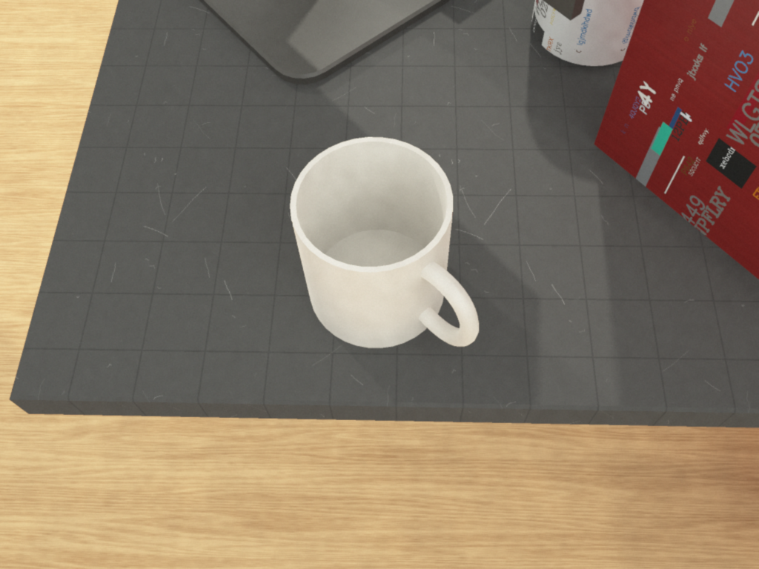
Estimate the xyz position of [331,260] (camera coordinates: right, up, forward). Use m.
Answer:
(-0.024, 0.012, 0.374)

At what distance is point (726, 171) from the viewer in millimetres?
435

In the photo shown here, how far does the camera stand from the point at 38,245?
1.235m

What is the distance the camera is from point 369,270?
37.1cm

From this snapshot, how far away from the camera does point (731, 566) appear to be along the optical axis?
97.4cm

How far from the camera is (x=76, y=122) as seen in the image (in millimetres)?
1356

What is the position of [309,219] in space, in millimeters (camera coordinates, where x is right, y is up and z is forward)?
(-40, 37, 429)

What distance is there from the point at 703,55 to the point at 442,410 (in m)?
0.239

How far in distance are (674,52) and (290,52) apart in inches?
10.55

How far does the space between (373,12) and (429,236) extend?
0.690 ft

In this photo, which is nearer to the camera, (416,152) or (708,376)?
(416,152)

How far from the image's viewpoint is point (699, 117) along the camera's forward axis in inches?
16.82

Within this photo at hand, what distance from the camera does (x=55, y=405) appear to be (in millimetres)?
452

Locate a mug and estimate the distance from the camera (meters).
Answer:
(378, 227), 0.483 meters

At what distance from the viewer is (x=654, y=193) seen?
1.634ft

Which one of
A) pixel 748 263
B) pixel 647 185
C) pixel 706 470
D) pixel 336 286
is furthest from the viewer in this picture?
pixel 706 470

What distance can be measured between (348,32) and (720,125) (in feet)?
0.897

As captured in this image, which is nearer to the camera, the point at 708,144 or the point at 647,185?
the point at 708,144
